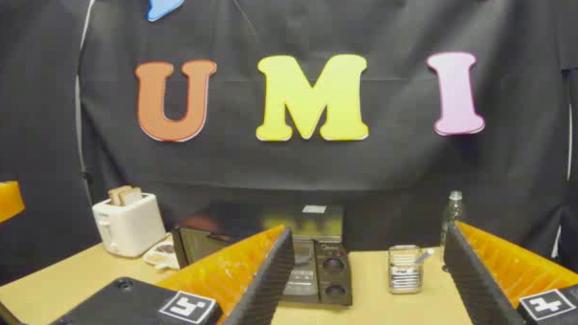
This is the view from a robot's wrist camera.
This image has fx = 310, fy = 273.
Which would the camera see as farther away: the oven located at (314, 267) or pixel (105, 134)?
Pixel (105, 134).

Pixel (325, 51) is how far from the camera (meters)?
0.916 m.

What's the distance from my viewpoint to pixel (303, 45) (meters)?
0.927 m.

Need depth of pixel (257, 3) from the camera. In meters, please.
0.931 m.

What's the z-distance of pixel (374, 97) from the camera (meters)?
0.895 m.

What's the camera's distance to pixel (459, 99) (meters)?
0.823 m.

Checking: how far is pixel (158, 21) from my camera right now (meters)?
0.938 m.

